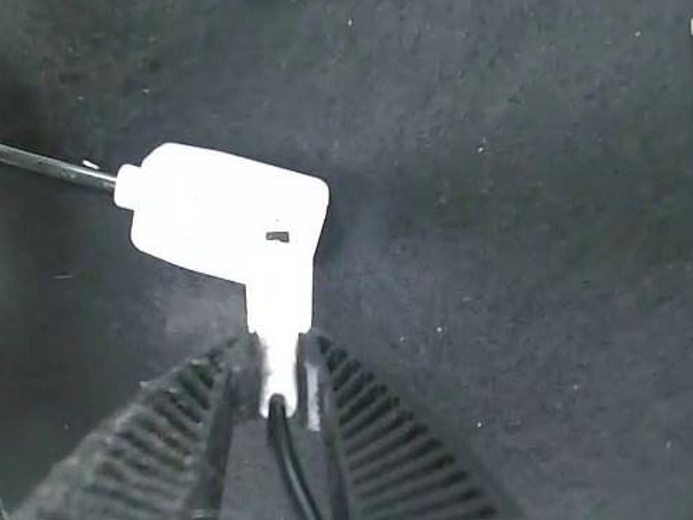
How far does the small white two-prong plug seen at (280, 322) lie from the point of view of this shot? 128 millimeters
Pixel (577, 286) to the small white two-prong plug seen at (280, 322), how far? 105 millimeters
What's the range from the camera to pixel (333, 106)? 172 millimeters
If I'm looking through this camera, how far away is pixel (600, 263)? 191 millimeters
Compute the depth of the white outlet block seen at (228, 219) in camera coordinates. 166 millimeters
